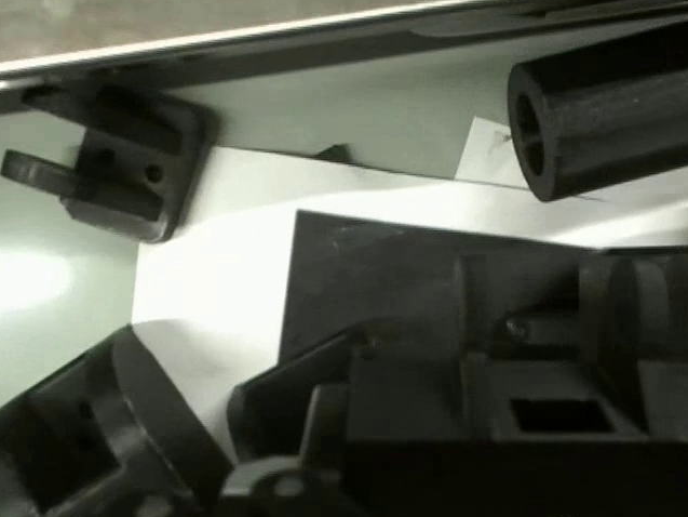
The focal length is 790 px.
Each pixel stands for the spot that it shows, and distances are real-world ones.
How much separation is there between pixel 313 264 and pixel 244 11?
0.091m

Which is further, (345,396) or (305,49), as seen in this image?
(305,49)

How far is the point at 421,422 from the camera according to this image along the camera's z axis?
132 millimetres

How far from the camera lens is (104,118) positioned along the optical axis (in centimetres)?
22.3

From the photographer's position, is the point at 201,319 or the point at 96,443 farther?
the point at 201,319

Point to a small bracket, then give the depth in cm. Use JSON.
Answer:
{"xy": [131, 166], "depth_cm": 23.0}

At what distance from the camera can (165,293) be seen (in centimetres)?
24.4

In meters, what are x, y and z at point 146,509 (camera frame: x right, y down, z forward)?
(-0.027, 0.035, 0.109)

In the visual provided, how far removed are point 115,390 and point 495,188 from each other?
125 millimetres

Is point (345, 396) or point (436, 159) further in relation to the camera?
point (436, 159)

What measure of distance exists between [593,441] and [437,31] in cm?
11.8

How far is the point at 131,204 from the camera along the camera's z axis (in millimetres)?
230

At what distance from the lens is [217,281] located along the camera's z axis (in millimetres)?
244

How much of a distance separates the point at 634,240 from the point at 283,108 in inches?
4.61

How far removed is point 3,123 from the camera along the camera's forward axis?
0.788 ft

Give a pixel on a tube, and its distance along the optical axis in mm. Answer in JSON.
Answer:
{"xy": [672, 106], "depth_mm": 209}

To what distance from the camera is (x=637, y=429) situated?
131 mm

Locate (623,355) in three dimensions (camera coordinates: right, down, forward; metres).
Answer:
(0.053, 0.018, 0.146)

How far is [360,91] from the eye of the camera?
24.2 centimetres
